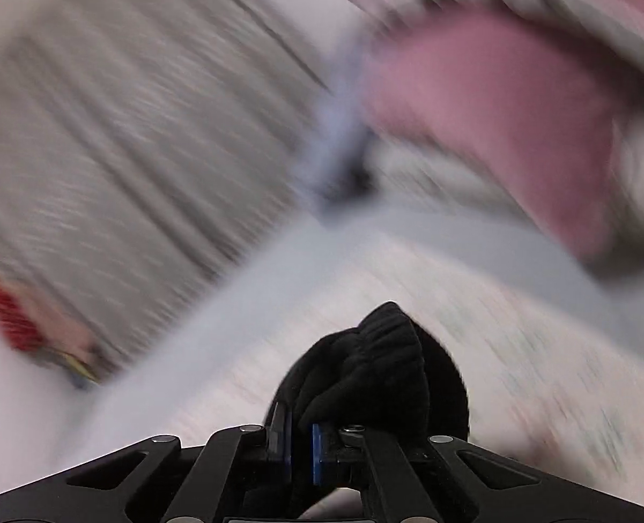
Operator: What's the distance from my viewpoint to the spot at (552, 184), in inches?
Robot: 8.8
Operator: More than 20 inches between the camera and the spot at (506, 35)? Reply YES or NO.
Robot: NO
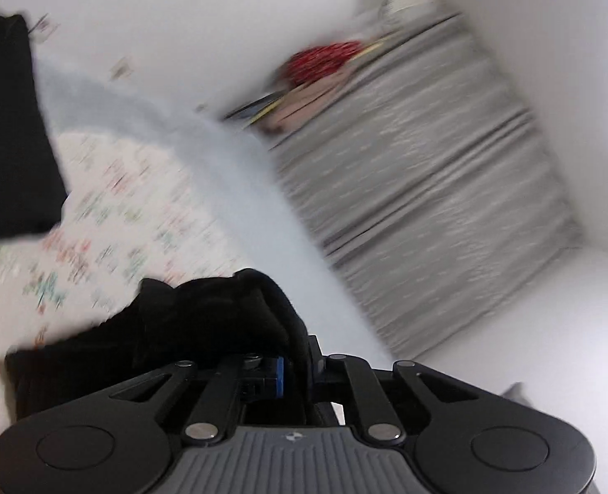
Operator: What's the distance from my viewpoint to the spot at (148, 381), in inches?
Robot: 3.0
Operator: More than 200 inches between the camera and the spot at (425, 152)? Reply YES or NO.
Robot: NO
